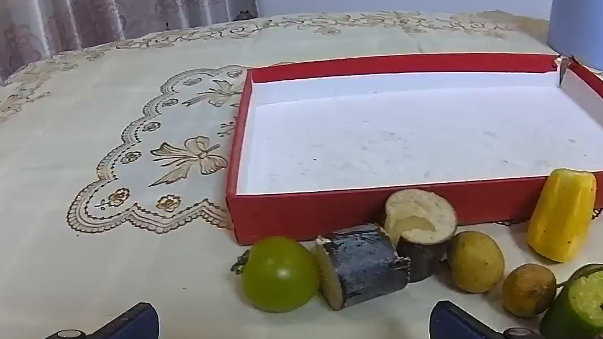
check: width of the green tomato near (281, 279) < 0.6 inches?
no

